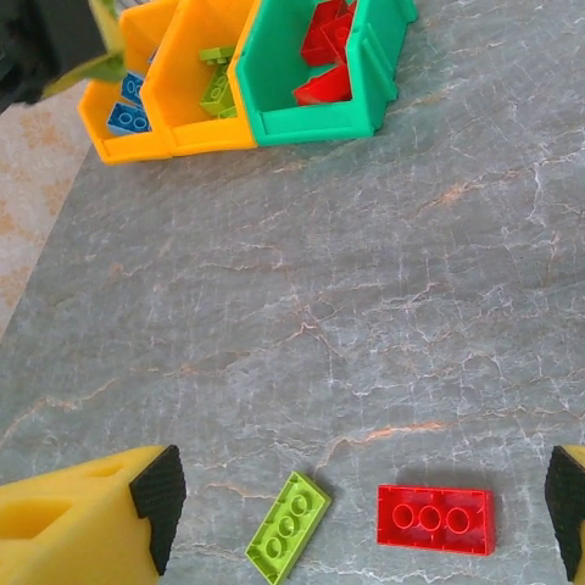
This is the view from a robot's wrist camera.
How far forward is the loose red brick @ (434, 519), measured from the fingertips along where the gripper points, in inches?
About 4.6 in
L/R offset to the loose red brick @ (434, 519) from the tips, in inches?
Right 1.6 in
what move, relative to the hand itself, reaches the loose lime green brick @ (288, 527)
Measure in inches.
Left 2.0 in / down 8.2 in / forward 5.7 in
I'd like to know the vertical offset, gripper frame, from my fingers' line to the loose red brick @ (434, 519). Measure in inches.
Down 6.4 in
